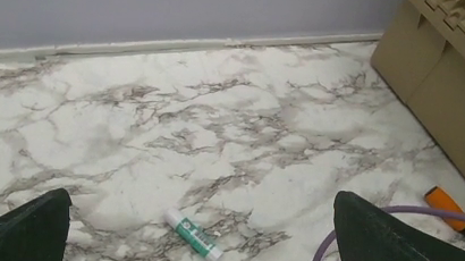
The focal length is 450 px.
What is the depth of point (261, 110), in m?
0.665
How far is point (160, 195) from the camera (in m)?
0.552
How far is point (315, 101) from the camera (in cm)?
69.8
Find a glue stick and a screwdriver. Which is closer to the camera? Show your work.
Glue stick: at (193, 235), depth ≈ 51.4 cm
Screwdriver: at (438, 199), depth ≈ 60.5 cm
Depths: 51.4 < 60.5
Closer to the camera: glue stick
